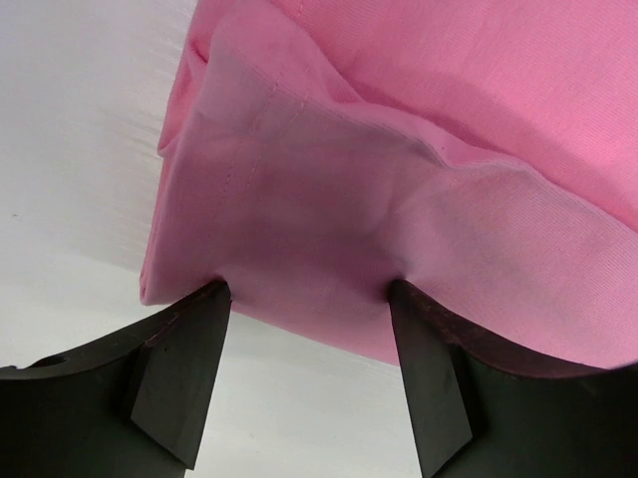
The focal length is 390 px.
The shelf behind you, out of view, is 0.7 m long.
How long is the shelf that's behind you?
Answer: 0.7 m long
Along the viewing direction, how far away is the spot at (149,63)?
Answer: About 10.9 centimetres.
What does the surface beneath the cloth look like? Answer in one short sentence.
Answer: It is a plain, whitish surface.
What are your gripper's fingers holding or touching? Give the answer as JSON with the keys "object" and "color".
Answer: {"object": "fabric", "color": "pink"}
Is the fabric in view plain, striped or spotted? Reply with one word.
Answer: Plain
